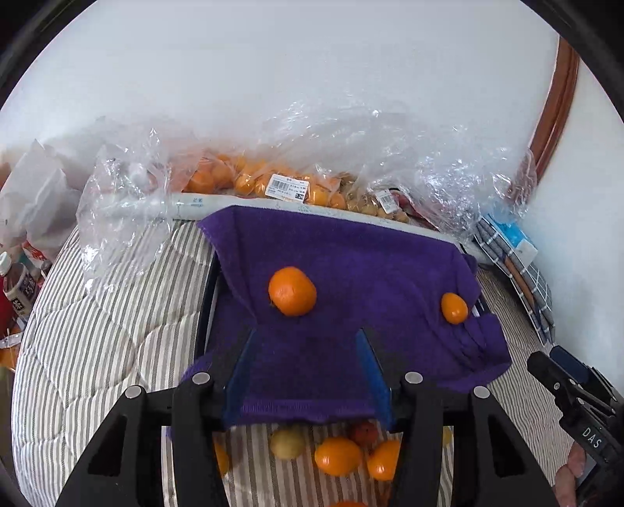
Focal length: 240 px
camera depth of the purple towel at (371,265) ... 28.4 cm
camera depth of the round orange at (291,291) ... 19.5 cm
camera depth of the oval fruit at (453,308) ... 24.3 cm
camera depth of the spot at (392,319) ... 23.9 cm
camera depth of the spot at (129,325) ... 17.3 cm
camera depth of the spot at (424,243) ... 31.0 cm
